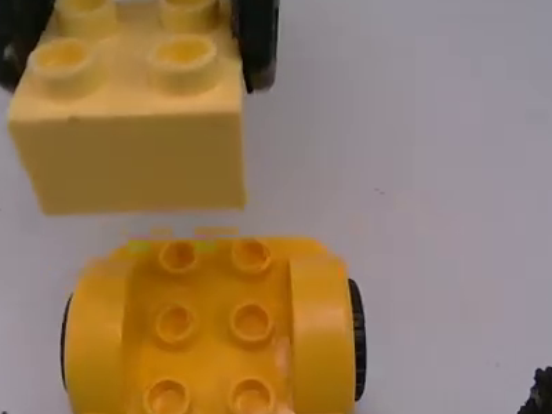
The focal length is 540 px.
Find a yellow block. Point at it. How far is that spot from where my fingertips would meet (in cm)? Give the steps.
Where the fingertips would meet: pixel (253, 413), depth ≈ 9.5 cm
Yellow block: pixel (126, 105), depth ≈ 7.2 cm
Forward = object depth − fingertip depth = 7.2 − 9.5 = -2.3 cm
Right of the fingertips ≈ -1.7 cm
Down from the fingertips ≈ -4.9 cm
Distance = √(forward² + right² + down²) = √((-2.3)² + (-1.7)² + (-4.9)²) = 5.7 cm
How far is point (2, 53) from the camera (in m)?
0.08
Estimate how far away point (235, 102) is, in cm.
7.2
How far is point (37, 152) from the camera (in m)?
0.07
